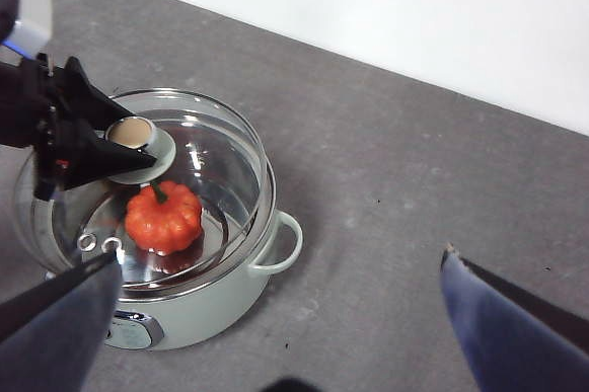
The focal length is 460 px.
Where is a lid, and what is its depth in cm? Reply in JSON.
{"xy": [215, 149], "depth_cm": 51.7}
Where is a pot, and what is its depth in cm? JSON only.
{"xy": [225, 308], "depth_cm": 44.8}
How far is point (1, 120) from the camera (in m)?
0.34
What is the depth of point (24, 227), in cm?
41.9
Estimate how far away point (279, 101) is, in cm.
75.1
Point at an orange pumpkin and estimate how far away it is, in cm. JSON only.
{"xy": [163, 217], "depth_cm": 47.5}
